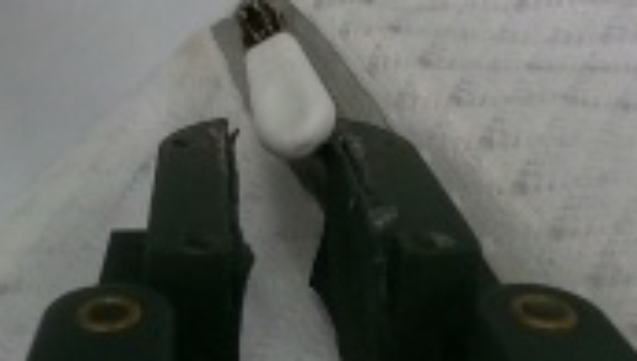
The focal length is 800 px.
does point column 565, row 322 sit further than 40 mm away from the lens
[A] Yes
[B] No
A
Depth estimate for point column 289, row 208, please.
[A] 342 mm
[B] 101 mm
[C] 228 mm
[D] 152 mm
B
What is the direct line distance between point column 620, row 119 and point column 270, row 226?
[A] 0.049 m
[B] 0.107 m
A
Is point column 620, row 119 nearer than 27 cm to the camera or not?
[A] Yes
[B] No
A
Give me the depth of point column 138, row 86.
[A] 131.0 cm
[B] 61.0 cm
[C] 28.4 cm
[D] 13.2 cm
D
